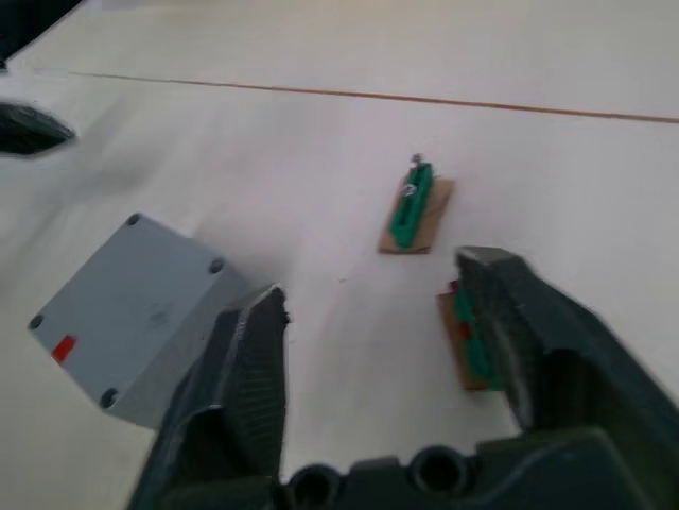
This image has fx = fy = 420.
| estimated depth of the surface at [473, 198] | 20.1 cm |
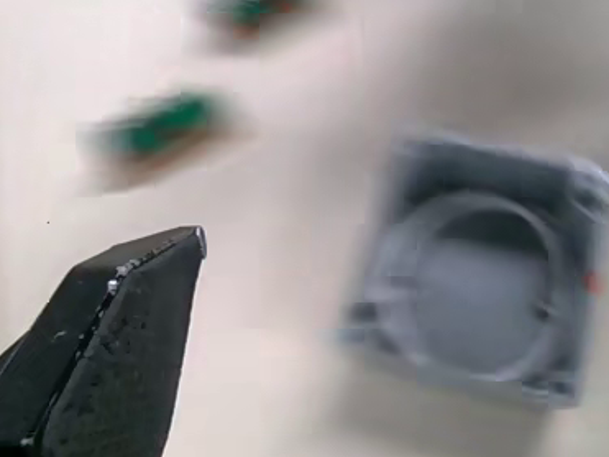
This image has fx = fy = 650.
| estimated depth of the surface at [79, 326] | 6.9 cm |
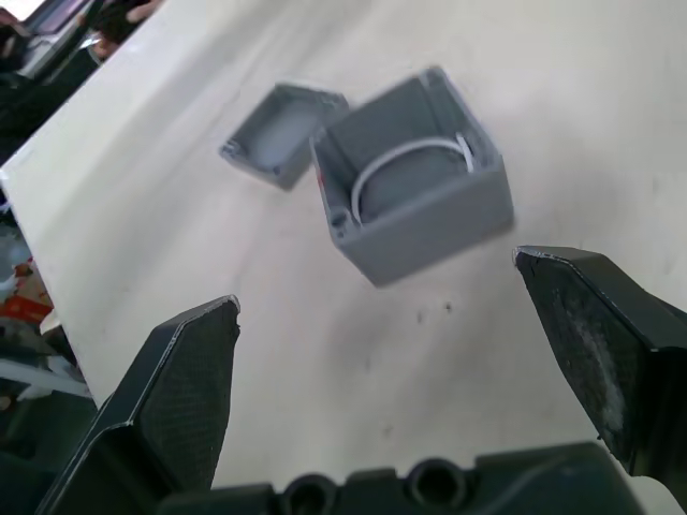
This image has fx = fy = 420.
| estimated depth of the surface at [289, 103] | 30.7 cm |
